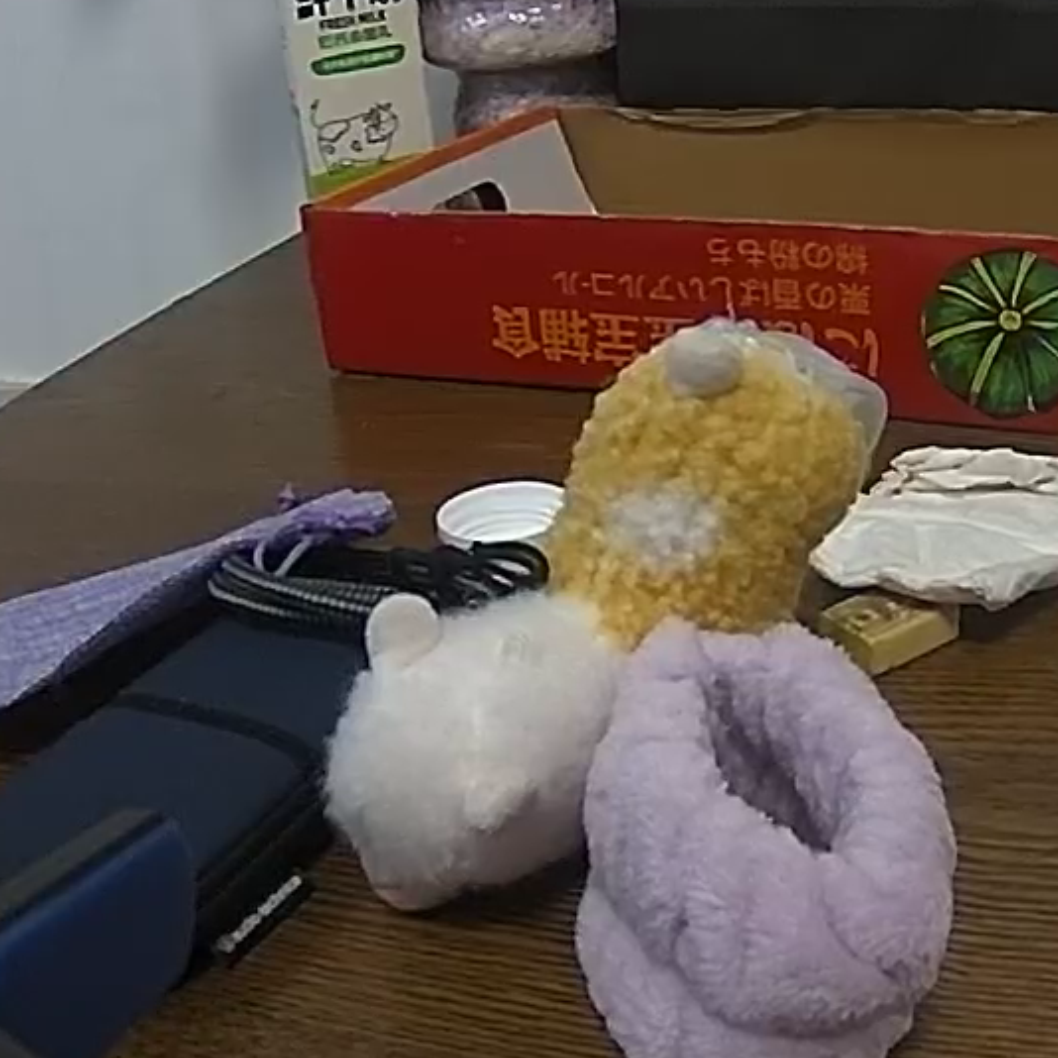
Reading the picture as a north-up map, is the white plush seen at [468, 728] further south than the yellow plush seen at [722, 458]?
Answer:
yes
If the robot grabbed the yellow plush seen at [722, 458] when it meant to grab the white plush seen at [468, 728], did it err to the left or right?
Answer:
right
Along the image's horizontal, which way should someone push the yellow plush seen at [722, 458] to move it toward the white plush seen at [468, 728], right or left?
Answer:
left
